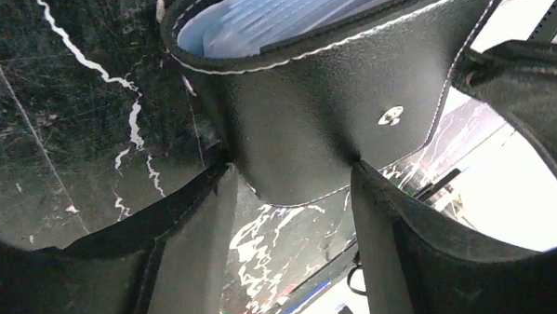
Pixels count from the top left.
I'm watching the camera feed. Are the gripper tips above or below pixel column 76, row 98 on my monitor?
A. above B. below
B
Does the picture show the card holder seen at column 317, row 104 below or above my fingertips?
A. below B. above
B
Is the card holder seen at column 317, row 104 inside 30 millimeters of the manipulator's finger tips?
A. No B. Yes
A
